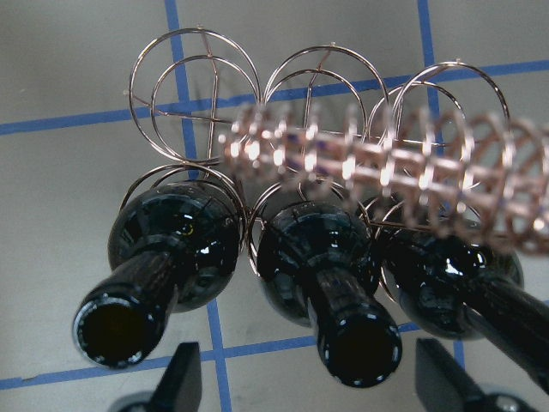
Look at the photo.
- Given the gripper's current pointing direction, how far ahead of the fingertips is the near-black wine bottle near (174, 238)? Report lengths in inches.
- 1.1 in
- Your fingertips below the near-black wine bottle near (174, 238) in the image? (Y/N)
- Y
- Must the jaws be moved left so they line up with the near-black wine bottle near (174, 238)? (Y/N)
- Y
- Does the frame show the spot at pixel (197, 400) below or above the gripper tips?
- below
